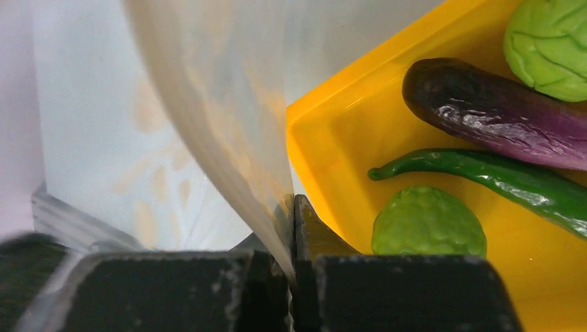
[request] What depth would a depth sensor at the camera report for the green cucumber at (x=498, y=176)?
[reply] Approx. 18.8 cm.
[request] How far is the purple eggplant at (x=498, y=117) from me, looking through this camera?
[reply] Approx. 16.9 cm.
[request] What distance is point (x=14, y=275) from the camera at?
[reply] Approx. 8.9 cm.
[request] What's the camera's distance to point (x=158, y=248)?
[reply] Approx. 40.2 cm.
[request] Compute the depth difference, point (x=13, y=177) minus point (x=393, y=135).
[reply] Approx. 27.3 cm.
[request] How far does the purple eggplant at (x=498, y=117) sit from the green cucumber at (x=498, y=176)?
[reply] Approx. 4.1 cm.
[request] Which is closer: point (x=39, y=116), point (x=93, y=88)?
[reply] Point (x=93, y=88).
